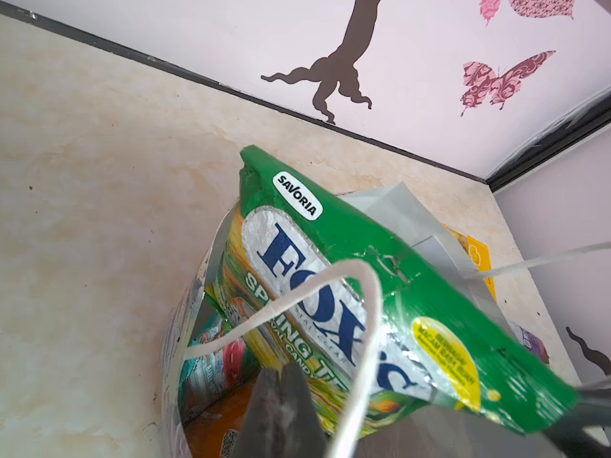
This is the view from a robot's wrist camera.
Q1. Between point (x=404, y=381) and point (x=310, y=10), how much farther out is the latter? In centimetres, please. Round it.
A1. 39 cm farther.

Q2. I'd like the distance from the camera to point (x=500, y=229). In centimetres, please. Round it.
A2. Looks like 84 cm.

Q3. Which is closer to the camera if you compare point (x=601, y=307) and point (x=155, y=397)?
A3. Point (x=155, y=397) is in front.

Q4. Which object lies further away from the lens, point (x=198, y=297) or point (x=530, y=281)?
A4. point (x=530, y=281)

Q5. Estimate the true distance between point (x=310, y=10) and point (x=500, y=229). In centimetres, please. Round it.
A5. Around 66 cm, point to point.

